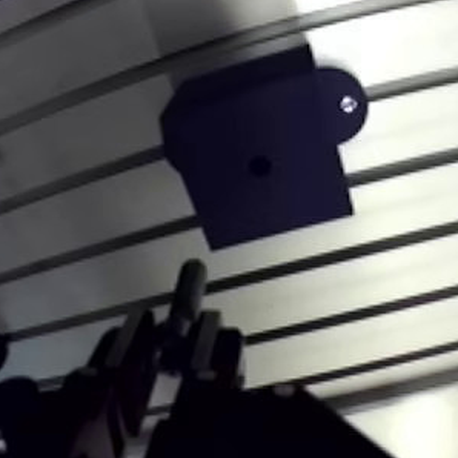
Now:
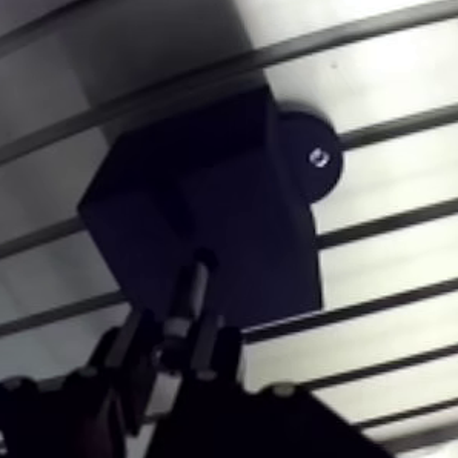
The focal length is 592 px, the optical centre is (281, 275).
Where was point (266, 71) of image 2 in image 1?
[307, 33]
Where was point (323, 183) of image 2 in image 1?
[350, 126]
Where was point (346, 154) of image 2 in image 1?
[369, 103]
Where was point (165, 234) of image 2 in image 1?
[230, 142]
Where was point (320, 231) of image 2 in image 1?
[346, 170]
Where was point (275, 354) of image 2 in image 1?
[301, 287]
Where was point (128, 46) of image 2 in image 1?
[197, 8]
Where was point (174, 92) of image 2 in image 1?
[231, 48]
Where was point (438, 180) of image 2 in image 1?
[444, 130]
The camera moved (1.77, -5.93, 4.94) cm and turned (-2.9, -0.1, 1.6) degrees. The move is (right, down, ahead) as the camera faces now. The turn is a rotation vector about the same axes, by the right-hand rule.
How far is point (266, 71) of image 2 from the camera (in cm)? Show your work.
In image 1: (307, 33)
Lens distortion: too large to triangulate
Estimated depth ~ 24.9 cm
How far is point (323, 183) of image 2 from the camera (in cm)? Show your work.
In image 1: (350, 126)
Lens distortion: too large to triangulate
Estimated depth ~ 26.7 cm
